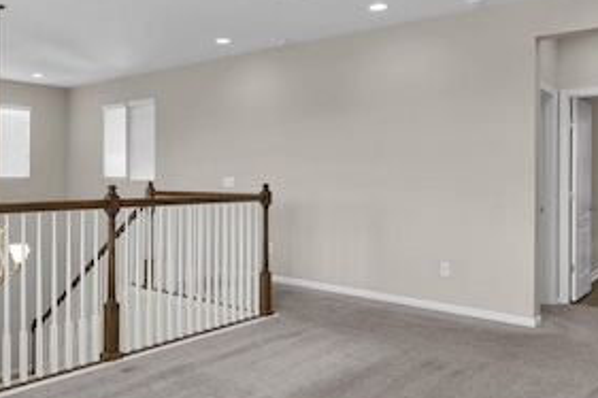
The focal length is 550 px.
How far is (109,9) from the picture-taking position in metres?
4.73

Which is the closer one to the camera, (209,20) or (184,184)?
(209,20)

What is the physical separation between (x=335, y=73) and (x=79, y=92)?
4.86 meters

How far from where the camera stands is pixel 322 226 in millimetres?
6210

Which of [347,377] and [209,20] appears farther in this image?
[209,20]

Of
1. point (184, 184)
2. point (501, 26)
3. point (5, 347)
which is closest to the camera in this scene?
point (5, 347)

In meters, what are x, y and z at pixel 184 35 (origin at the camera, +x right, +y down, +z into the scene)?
(-1.27, -1.78, 5.74)

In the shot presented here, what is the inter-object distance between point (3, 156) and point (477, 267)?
22.6 feet

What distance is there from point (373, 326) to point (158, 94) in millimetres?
4642

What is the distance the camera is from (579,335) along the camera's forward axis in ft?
15.8

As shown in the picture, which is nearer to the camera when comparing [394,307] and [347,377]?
[347,377]

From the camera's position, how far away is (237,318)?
15.9 feet

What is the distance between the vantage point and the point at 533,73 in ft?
16.2

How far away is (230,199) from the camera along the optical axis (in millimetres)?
4648

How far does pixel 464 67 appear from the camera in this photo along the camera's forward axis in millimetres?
5268

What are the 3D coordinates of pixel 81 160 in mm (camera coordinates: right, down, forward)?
(-3649, -648, 8729)

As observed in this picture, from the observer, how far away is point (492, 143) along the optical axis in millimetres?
5139

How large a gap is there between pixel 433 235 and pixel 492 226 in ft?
1.77

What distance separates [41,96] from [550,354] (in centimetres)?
784

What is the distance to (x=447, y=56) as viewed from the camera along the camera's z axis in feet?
17.6

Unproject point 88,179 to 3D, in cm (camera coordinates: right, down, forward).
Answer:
(-349, -32, 863)

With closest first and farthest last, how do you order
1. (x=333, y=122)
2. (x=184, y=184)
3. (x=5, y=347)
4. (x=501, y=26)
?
(x=5, y=347) < (x=501, y=26) < (x=333, y=122) < (x=184, y=184)

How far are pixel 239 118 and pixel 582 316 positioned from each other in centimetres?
409
